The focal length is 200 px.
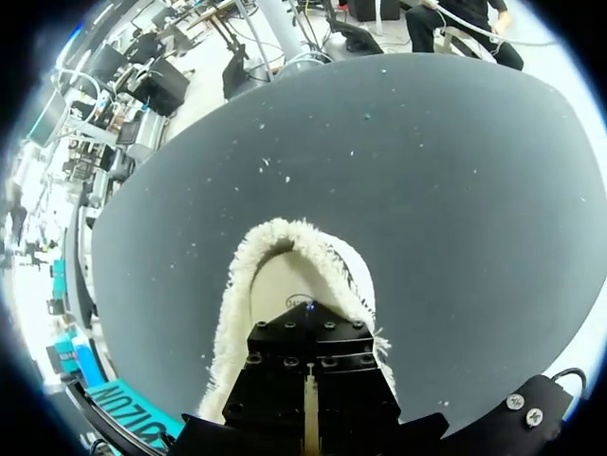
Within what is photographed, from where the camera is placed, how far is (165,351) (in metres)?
0.160

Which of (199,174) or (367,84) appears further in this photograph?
(199,174)

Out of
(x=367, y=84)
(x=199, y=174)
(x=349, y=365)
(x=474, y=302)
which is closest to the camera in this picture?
(x=349, y=365)

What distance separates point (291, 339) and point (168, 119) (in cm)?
222.8

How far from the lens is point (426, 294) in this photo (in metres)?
0.110

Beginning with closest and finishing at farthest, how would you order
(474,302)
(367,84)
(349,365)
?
(349,365) → (474,302) → (367,84)

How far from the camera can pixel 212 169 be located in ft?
0.520

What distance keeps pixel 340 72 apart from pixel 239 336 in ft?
0.710

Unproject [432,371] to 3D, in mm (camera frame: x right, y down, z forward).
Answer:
(86, 99, 100)

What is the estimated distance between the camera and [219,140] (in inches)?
6.36

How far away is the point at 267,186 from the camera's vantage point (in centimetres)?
14.2

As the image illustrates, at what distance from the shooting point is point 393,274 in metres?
0.116

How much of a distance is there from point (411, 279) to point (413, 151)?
0.087 m

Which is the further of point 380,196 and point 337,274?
point 380,196

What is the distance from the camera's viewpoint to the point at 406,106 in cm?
12.2

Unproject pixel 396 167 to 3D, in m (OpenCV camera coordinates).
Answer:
(0.057, -0.045, 0.121)

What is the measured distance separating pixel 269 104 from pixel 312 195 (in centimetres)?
10.2

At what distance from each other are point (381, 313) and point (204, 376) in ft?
0.598

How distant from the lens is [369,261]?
121 millimetres

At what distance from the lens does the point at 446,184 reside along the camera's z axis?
4.40 inches

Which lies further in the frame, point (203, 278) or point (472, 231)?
point (203, 278)

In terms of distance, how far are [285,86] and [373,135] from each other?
0.100 m

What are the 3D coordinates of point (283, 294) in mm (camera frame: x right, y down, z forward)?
(-15, 31, 101)
